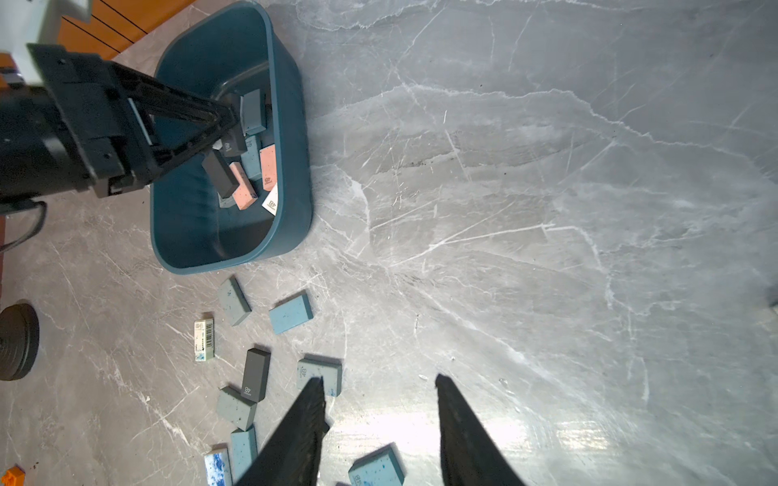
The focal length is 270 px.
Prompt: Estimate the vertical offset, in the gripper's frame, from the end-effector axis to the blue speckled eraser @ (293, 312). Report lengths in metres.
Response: 0.100 m down

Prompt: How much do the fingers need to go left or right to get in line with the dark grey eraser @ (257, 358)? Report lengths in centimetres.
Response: 13.0 cm left

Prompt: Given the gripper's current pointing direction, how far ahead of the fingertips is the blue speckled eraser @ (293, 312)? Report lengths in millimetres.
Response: 153 mm

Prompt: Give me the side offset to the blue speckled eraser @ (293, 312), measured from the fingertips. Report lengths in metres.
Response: 0.090 m left

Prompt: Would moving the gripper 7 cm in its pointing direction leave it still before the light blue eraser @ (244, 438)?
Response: yes

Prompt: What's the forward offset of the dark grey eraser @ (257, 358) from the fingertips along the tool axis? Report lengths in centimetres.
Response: 13.9 cm

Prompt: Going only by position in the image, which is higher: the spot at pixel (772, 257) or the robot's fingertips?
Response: the spot at pixel (772, 257)

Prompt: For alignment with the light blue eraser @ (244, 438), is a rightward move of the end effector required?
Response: no

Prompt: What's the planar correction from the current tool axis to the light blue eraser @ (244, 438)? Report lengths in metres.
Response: 0.142 m left, then 0.211 m down

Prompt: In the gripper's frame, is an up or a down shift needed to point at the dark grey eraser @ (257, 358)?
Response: down

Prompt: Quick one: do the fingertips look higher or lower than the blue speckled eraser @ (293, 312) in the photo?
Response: lower

